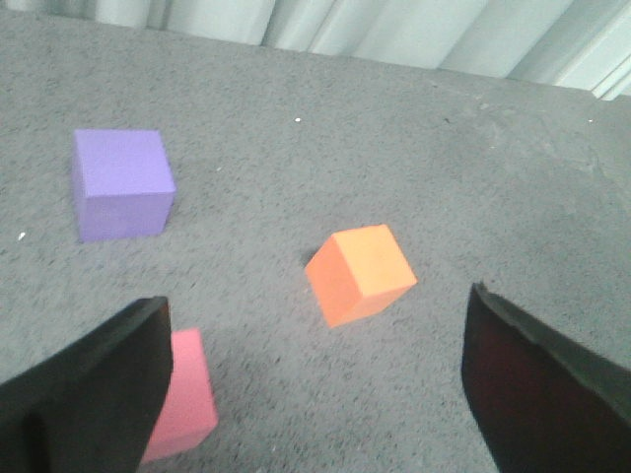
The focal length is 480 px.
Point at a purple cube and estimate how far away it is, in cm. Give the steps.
Position in the image: (122, 184)
Edge pixels: (124, 129), (124, 236)
Apparent size = 236 − 129 = 107 px
Real size ≈ 8.3 cm
Depth = focal length × real size ÷ apparent size = 480 × 8.3 ÷ 107 = 37.2 cm
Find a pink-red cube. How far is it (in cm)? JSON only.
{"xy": [188, 398], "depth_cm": 28.2}
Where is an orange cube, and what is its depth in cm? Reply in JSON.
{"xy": [359, 272], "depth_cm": 38.1}
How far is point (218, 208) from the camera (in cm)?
44.0
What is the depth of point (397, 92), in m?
0.677
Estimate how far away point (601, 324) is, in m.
0.557
